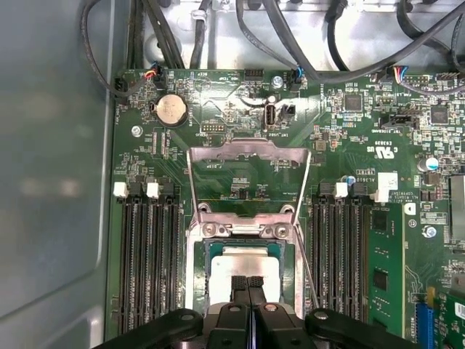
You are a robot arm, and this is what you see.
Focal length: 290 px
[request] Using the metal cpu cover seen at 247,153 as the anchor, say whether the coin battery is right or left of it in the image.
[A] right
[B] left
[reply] [B] left
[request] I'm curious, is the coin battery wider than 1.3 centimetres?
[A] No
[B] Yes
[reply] [B] Yes
